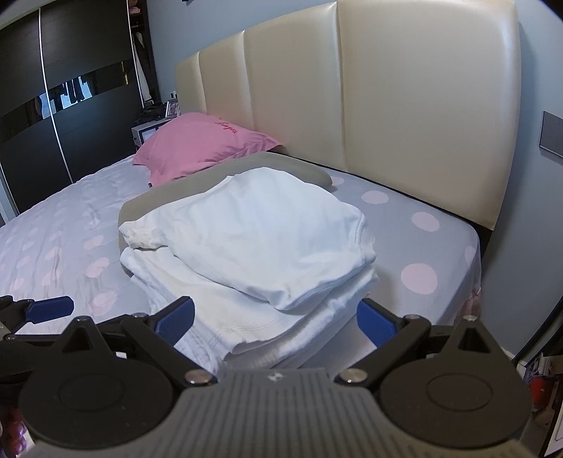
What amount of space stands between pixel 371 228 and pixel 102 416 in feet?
1.869

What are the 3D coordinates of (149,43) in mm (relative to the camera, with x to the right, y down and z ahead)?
(-1254, -1906, 1859)

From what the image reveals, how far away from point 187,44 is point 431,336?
1967mm

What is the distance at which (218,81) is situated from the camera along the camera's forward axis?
1112mm

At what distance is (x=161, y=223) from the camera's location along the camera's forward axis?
0.366m

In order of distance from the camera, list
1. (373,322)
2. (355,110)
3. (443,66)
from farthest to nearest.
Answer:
(355,110), (443,66), (373,322)

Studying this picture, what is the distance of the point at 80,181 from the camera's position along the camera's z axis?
1306 millimetres

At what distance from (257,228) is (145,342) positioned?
0.264 meters

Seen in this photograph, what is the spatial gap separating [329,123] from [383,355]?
799 millimetres

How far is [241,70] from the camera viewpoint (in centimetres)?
95.0

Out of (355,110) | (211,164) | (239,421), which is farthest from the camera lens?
(211,164)

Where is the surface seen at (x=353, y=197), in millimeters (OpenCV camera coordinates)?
(198, -105, 670)

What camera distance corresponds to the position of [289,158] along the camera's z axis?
2.515 feet

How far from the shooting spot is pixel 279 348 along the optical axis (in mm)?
245

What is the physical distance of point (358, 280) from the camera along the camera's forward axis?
12.00 inches

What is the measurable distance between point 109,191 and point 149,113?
4.358 feet

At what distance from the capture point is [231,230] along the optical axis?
32.7 cm

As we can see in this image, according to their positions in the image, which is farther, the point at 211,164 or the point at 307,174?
the point at 211,164

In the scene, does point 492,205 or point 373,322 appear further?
point 492,205

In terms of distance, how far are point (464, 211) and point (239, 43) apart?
40.16 inches

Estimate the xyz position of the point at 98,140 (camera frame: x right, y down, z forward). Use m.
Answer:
(-1.667, -0.909, 1.945)

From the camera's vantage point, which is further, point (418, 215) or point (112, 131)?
point (112, 131)

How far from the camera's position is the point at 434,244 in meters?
0.482
